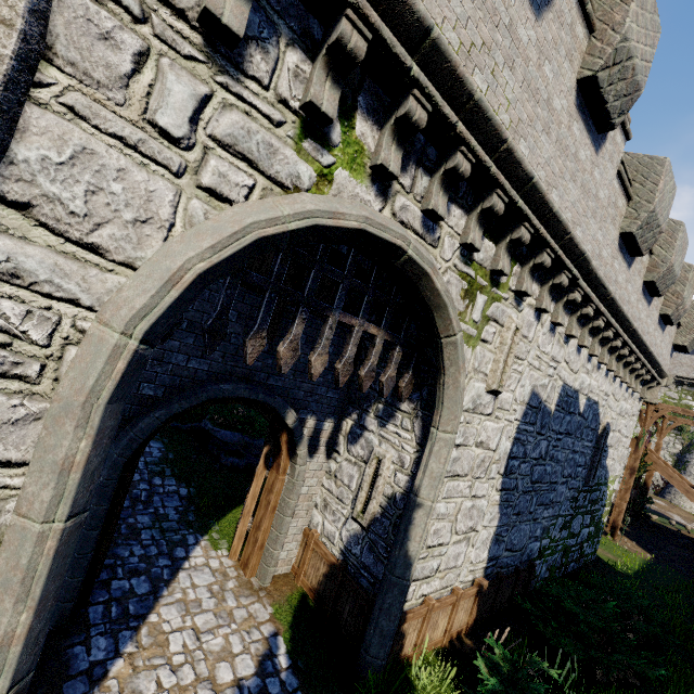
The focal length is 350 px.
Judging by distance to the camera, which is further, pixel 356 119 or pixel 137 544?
pixel 137 544

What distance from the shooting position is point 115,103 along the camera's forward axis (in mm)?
2561

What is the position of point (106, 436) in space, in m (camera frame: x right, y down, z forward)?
(-1.93, 0.72, 2.79)

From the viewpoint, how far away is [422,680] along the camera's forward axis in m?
6.09

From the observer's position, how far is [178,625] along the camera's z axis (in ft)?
18.5

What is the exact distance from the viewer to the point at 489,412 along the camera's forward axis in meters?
6.86

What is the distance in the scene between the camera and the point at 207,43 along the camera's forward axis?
2848mm

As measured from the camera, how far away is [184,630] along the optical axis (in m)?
5.57

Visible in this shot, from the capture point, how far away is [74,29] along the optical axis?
236 centimetres

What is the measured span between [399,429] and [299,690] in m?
4.22

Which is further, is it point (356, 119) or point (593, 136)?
point (593, 136)

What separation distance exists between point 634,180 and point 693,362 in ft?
145

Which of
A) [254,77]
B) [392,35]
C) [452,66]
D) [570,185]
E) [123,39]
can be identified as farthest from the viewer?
[570,185]

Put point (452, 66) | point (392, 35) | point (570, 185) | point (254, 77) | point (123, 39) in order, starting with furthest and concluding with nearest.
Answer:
point (570, 185) > point (452, 66) > point (392, 35) > point (254, 77) > point (123, 39)

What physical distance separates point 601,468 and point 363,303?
1311 centimetres

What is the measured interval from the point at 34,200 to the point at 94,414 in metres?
1.56

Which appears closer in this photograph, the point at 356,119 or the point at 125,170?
the point at 125,170

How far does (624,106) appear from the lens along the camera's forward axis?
6051 mm

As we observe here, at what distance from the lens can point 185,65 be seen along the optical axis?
2.78m

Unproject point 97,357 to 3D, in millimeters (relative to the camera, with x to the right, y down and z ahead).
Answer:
(-1878, 77, 2607)

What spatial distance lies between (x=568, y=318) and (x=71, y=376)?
31.5 feet

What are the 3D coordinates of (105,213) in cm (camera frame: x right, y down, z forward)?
(-184, -102, 264)

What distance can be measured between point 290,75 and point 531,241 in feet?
16.1
